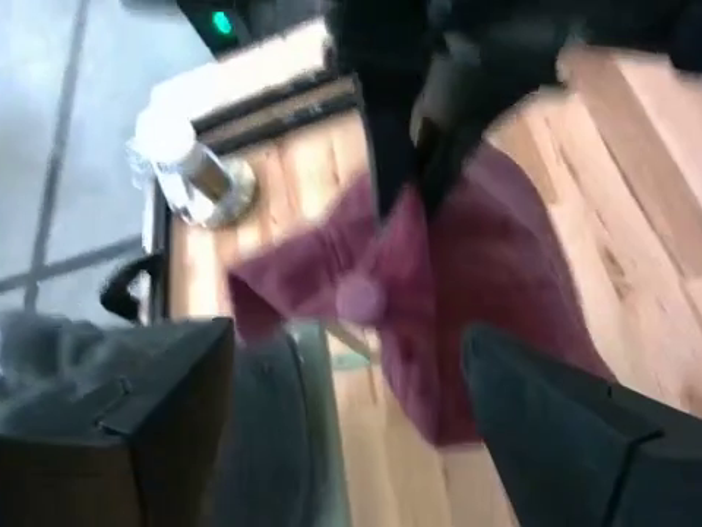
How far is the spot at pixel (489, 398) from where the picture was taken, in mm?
95 millimetres.
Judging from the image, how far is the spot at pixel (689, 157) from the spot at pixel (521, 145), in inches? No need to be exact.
About 6 inches.
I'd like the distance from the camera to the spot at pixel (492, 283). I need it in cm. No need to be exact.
Looks like 18 centimetres.
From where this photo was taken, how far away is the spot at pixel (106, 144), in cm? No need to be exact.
Depth: 216 centimetres.
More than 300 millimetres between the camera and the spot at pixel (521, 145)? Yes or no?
Yes.
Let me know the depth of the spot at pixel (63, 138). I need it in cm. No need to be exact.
Approximately 230 centimetres.
